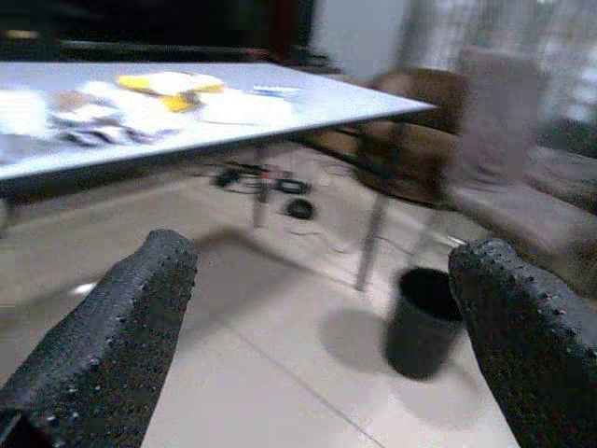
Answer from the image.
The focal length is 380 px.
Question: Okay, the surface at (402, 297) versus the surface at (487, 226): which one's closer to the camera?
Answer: The surface at (402, 297).

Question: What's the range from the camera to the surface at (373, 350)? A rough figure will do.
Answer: Roughly 1.11 m.

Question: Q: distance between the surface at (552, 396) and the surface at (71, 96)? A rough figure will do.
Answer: Roughly 0.76 m.

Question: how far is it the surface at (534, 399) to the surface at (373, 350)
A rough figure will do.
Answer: Roughly 1.11 m.

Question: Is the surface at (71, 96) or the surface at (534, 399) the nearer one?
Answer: The surface at (534, 399).

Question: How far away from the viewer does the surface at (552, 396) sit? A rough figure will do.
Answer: Roughly 0.07 m.

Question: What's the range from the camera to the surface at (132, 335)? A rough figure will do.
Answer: Roughly 0.07 m.

